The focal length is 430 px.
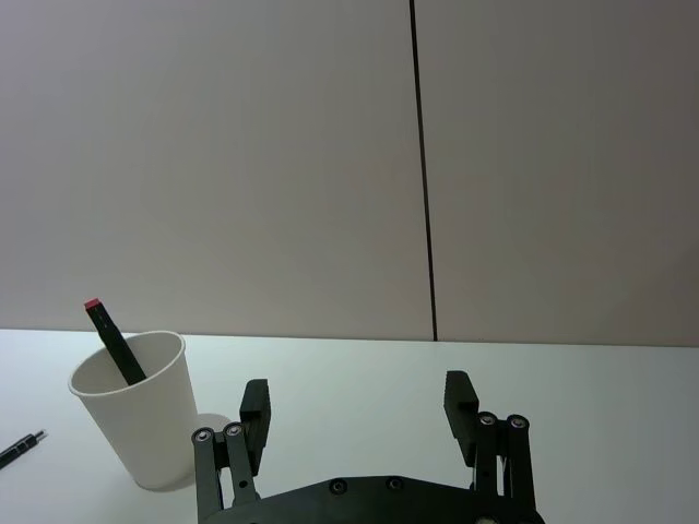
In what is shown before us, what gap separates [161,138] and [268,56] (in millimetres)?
163

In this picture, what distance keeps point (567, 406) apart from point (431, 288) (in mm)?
174

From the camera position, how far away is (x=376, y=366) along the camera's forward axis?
0.486 meters

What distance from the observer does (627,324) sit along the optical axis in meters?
0.442

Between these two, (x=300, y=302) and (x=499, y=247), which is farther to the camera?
(x=300, y=302)

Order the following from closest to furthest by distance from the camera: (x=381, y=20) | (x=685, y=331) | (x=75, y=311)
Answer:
1. (x=381, y=20)
2. (x=685, y=331)
3. (x=75, y=311)

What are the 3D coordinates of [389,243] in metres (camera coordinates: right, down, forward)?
(0.047, -0.020, 0.473)

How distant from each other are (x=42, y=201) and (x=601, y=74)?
25.95 inches

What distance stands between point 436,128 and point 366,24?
0.369ft

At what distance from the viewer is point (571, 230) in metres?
0.416

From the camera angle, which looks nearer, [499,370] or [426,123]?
[426,123]

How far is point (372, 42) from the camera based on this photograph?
1.282 ft

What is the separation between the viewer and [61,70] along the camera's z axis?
0.481 metres

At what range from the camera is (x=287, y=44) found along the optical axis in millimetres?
410

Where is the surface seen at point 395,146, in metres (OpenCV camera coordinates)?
(0.049, -0.115, 0.426)

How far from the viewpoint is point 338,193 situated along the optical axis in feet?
1.518

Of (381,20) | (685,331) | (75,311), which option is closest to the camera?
(381,20)

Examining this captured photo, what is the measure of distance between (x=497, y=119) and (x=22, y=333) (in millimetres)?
742

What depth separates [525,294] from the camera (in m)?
0.457

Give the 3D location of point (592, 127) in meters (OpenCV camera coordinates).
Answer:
(0.215, -0.119, 0.373)

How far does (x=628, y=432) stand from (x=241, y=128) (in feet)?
1.527

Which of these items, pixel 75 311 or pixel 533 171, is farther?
pixel 75 311

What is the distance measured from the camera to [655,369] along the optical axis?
16.62 inches
